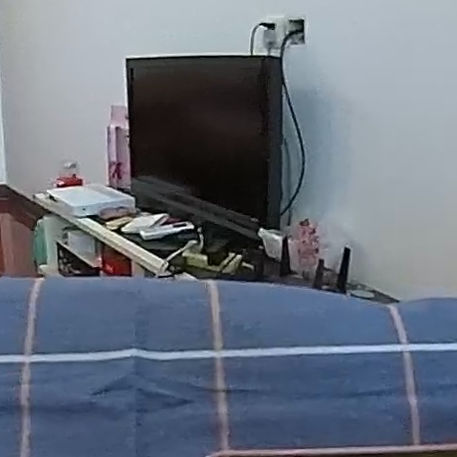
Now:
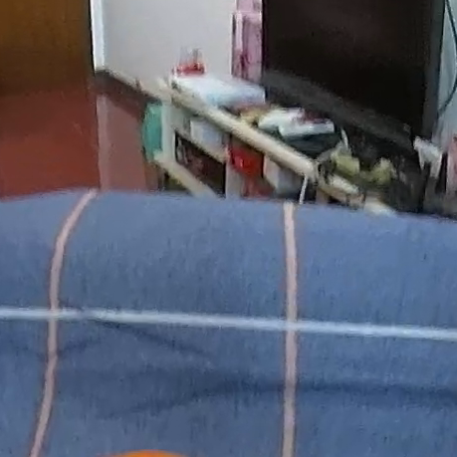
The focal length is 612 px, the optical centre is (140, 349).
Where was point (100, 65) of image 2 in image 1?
[1, 181]
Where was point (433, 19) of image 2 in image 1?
[272, 111]
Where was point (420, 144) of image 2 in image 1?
[264, 234]
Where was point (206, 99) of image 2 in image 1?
[78, 209]
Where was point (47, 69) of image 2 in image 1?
out of view
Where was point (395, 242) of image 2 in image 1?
out of view
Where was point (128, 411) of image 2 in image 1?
out of view
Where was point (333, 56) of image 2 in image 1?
[189, 158]
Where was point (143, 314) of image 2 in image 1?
out of view
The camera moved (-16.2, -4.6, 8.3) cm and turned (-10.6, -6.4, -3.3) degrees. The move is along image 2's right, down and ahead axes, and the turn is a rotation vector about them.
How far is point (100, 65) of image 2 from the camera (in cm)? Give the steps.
Match in image 1: (1, 181)
Lens distortion: too large to triangulate
Depth ≈ 387.6 cm
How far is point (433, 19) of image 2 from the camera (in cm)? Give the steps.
Match in image 1: (272, 111)
Lens distortion: too large to triangulate
Depth ≈ 112.8 cm
